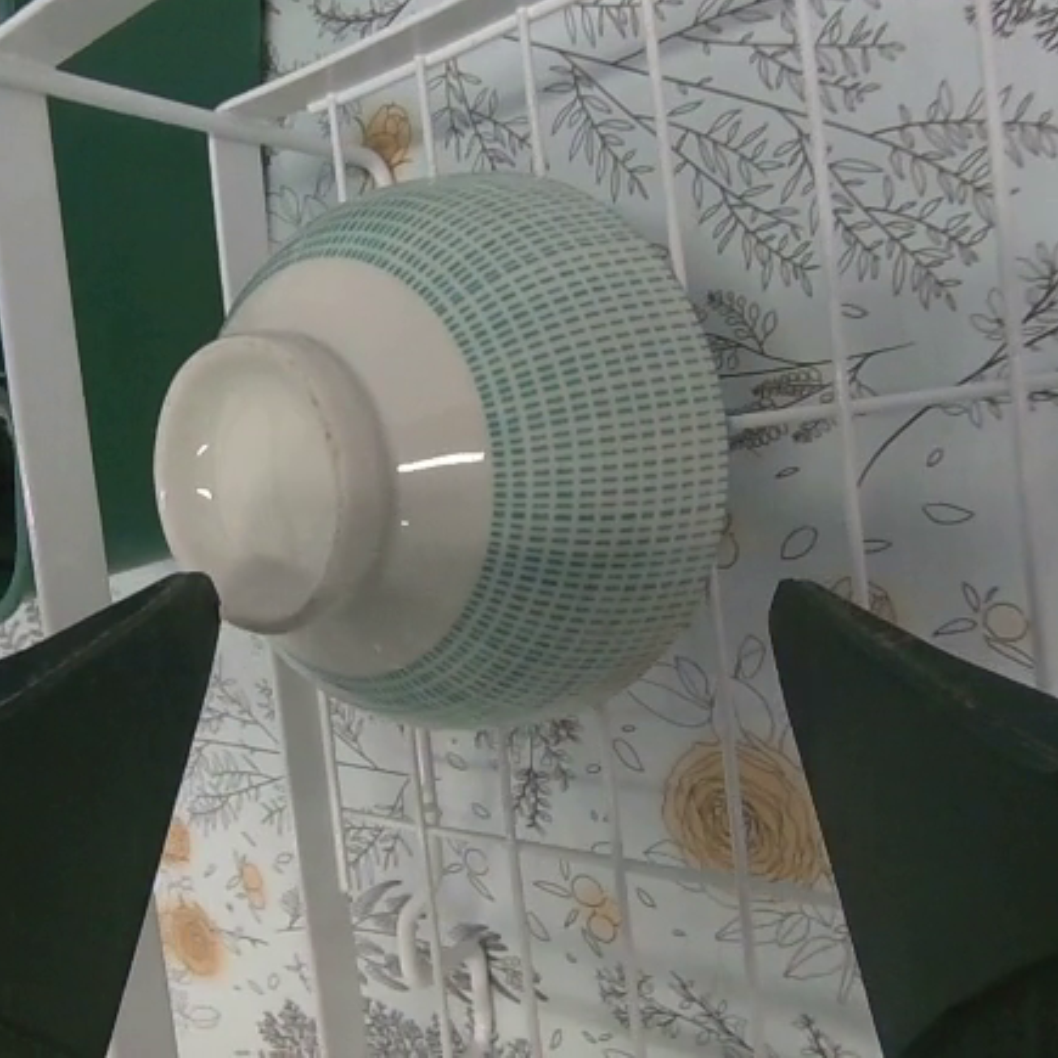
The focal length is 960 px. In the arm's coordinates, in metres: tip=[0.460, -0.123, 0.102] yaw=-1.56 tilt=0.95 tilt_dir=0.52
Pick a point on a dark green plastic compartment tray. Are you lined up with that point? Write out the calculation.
Dark green plastic compartment tray: at (134, 176)
Where the gripper would land if lowered straight down: (492, 598)
Offset right in the picture ~ -0.137 m
Offset up in the picture ~ 0.087 m
Picture right, in the arm's axes = (cos(yaw), sin(yaw)) = (cos(-1.56), sin(-1.56)) = (0.011, -1.000)
Picture up, in the arm's axes = (-sin(yaw), cos(yaw)) = (1.000, 0.011)
Move = offset right * picture right + offset up * picture up = -0.137 * (0.011, -1.000) + 0.087 * (1.000, 0.011) = (0.085, 0.138) m
Goal = tip + move = (0.460, -0.123) + (0.085, 0.138) = (0.545, 0.015) m
Distance to move = sqrt(0.085**2 + 0.138**2) = 0.162 m
Lined up (within 0.02 m)? 0.162 >= 0.02, so no
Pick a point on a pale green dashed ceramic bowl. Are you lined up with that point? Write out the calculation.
Pale green dashed ceramic bowl: at (441, 448)
Where the gripper would land if lowered straight down: (492, 598)
Offset right in the picture ~ -0.005 m
Offset up in the picture ~ 0.023 m
Picture right, in the arm's axes = (cos(yaw), sin(yaw)) = (cos(-1.56), sin(-1.56)) = (0.011, -1.000)
Picture up, in the arm's axes = (-sin(yaw), cos(yaw)) = (1.000, 0.011)
Move = offset right * picture right + offset up * picture up = -0.005 * (0.011, -1.000) + 0.023 * (1.000, 0.011) = (0.023, 0.005) m
Goal = tip + move = (0.460, -0.123) + (0.023, 0.005) = (0.483, -0.118) m
Distance to move = sqrt(0.023**2 + 0.005**2) = 0.024 m
Lined up (within 0.02 m)? 0.024 >= 0.02, so no
